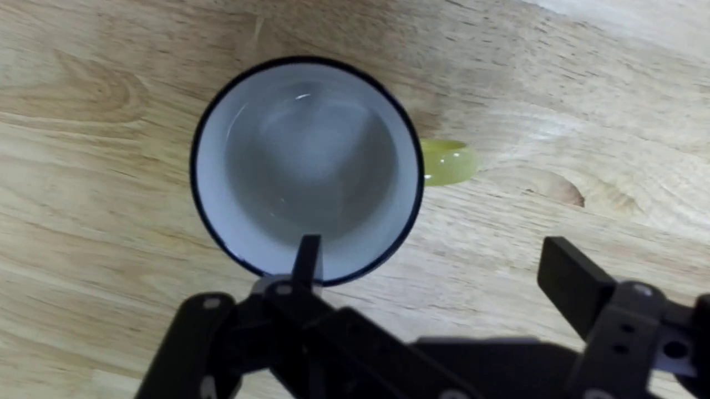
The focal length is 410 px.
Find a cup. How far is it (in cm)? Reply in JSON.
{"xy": [307, 159], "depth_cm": 24.1}
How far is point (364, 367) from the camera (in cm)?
8.0
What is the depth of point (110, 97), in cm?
24.0
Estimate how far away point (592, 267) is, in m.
0.13
